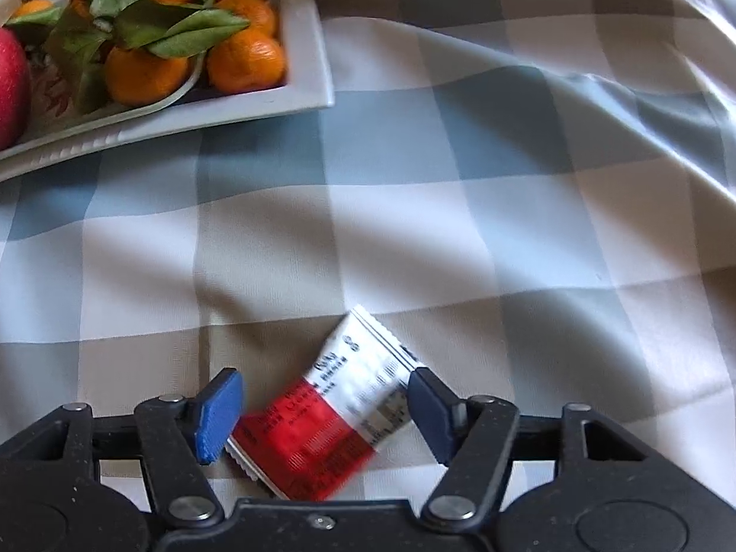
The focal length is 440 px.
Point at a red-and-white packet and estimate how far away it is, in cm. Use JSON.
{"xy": [327, 424], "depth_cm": 14.9}
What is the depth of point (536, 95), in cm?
19.7
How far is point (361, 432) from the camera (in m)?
0.150
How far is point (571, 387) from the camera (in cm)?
15.5
